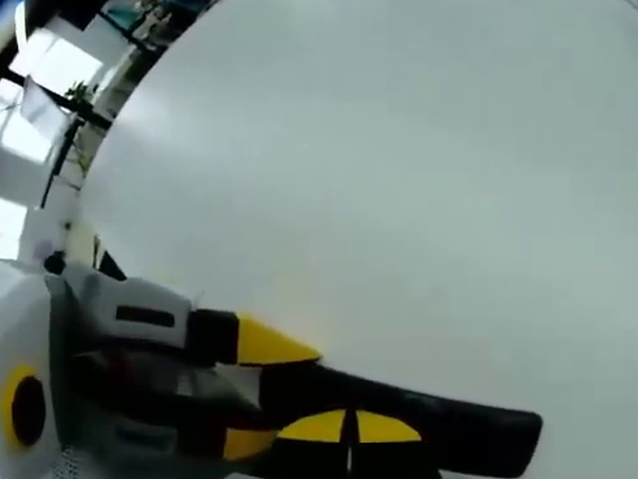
**I want the one farther from the camera, the remote control located at (462,418) or the white table located at (449,165).**
the white table

**Is point (467,130) set back farther from the camera than point (436,356)?**
yes

**Camera-to-point (401,309) range? I need it in m.**
0.133 m

